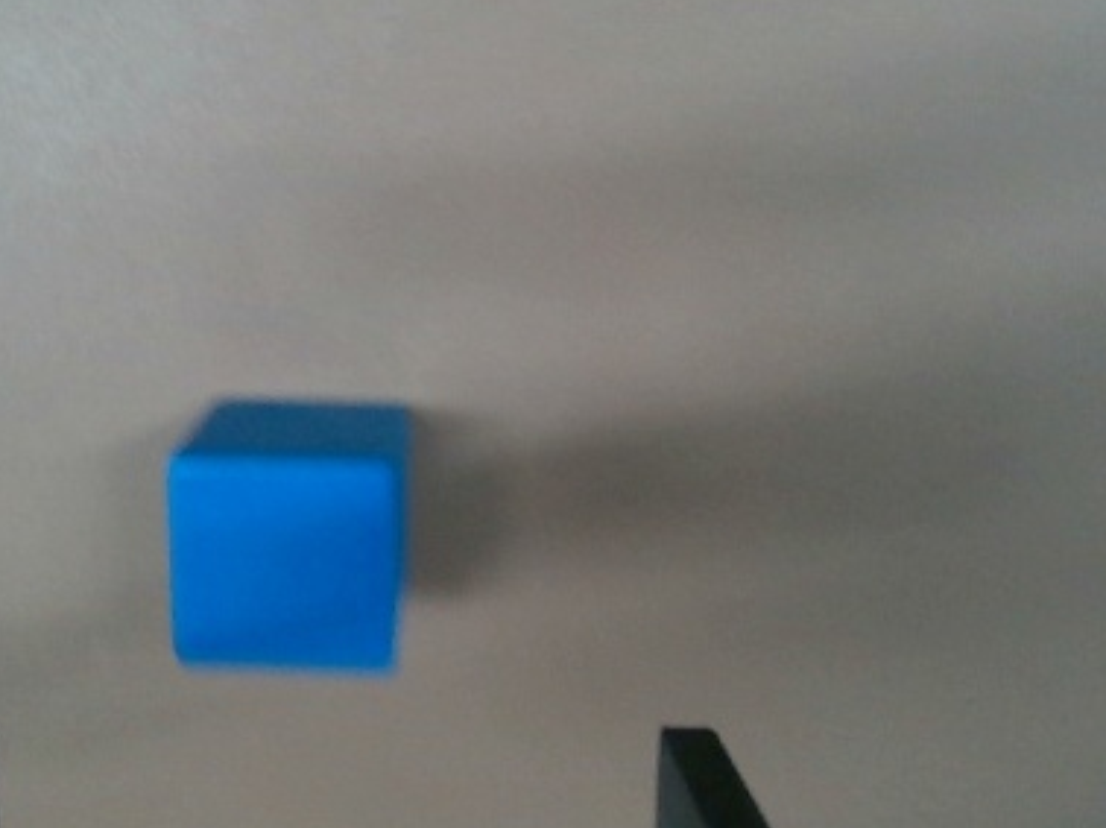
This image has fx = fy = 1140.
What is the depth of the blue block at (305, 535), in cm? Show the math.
Physical size ≈ 5.1 cm
Endpoints: (172, 532), (406, 539)
Apparent size = √((406 - 172)² + (539 - 532)²) = 234 px
Distance = focal length · physical size / apparent size = 1140 · 5.1 / 234 = 24.8 cm
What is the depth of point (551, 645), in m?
0.302
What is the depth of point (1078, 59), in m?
0.264
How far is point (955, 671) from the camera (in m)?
0.298
